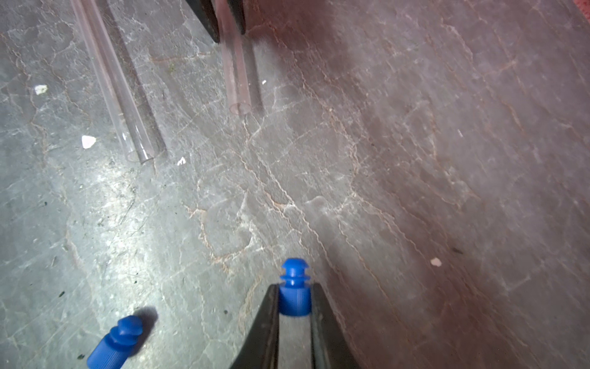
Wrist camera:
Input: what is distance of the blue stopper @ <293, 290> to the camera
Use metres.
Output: About 0.090 metres.
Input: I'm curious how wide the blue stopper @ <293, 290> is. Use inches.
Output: About 0.5 inches.
